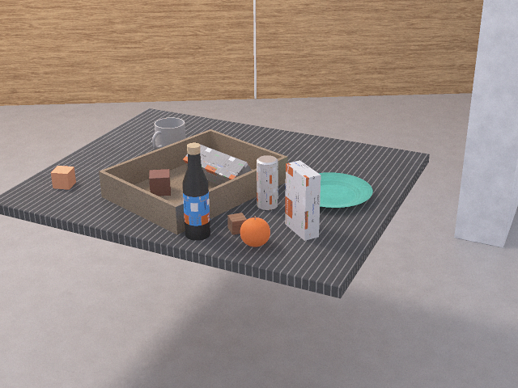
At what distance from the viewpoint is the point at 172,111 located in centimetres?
432.3

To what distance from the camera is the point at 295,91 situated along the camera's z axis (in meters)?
4.496

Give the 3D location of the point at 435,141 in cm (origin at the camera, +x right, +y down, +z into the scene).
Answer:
(91.1, -27.3, 389.7)

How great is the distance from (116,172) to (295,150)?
56.0cm

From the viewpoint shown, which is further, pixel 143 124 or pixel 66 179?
pixel 143 124

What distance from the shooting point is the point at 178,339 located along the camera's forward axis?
2426 mm

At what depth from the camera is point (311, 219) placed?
1.762 m

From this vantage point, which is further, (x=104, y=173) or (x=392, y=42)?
(x=392, y=42)

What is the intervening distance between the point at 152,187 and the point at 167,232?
0.652ft

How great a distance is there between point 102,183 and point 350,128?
230.8 cm

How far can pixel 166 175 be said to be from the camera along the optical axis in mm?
1983

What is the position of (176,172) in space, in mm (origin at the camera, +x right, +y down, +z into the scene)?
(-233, -60, 2122)

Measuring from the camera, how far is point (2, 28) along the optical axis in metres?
4.227

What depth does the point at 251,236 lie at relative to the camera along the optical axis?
1.720 meters

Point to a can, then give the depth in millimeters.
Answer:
[267, 183], 1877 millimeters

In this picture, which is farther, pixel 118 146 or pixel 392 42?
pixel 392 42

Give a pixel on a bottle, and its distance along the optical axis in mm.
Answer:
(196,196), 1733 mm

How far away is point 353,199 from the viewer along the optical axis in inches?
77.33

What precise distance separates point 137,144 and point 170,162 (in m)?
0.234
